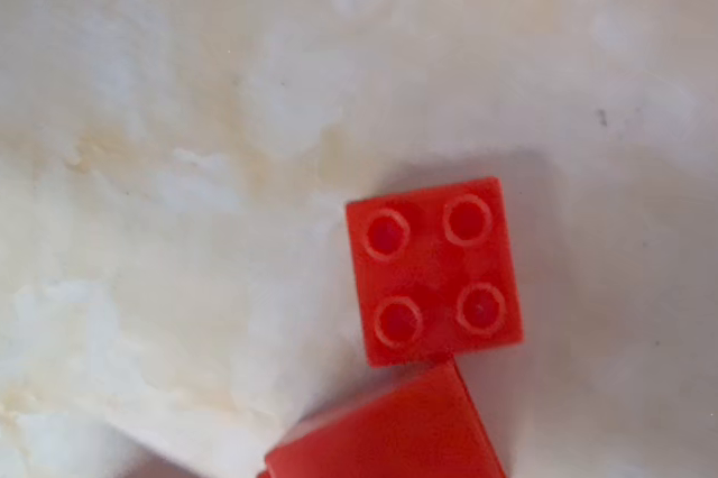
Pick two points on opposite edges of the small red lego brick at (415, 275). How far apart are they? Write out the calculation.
Physical size ≈ 3.1 cm
Endpoints: (356, 285), (511, 260)
Size in pixels = sqrt((511 - 356)^2 + (285 - 260)^2) = 157 px
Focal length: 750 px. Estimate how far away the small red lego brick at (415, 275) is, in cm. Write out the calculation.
Depth = focal length * physical size / size in pixels = 750 * 3.1 / 157 = 14.8 cm
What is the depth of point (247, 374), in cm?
17.2
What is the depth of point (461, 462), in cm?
13.8
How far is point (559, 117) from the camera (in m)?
0.17
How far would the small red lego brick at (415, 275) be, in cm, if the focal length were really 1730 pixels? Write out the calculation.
Depth = focal length * physical size / size in pixels = 1730 * 3.1 / 157 = 34.2 cm
